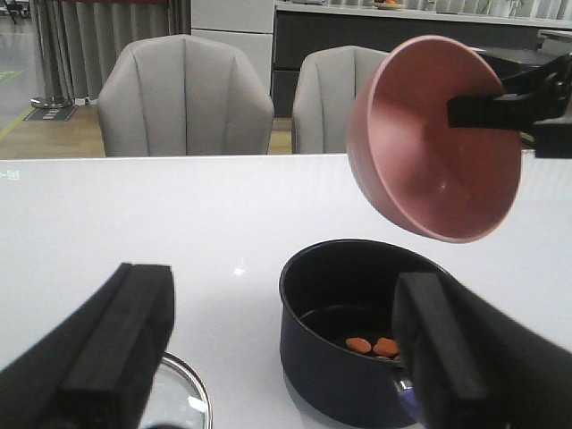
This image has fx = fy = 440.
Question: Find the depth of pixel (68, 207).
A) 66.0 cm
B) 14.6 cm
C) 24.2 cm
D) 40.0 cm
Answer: A

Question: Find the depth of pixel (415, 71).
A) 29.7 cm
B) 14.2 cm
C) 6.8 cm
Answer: A

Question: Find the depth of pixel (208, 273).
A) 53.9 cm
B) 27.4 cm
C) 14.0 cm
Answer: A

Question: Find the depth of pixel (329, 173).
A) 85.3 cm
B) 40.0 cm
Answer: A

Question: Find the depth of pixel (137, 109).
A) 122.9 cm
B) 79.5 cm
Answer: A

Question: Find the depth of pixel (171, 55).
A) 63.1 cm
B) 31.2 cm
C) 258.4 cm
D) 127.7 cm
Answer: D

